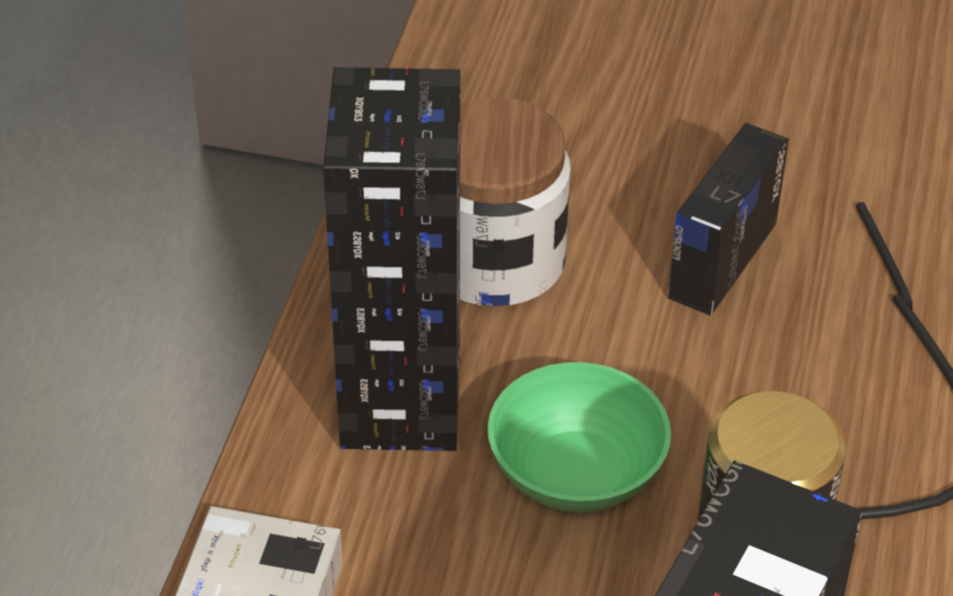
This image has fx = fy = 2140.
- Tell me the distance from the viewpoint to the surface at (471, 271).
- about 123.5 centimeters
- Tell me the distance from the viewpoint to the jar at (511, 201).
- about 119.8 centimeters
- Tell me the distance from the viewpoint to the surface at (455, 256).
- about 107.3 centimeters
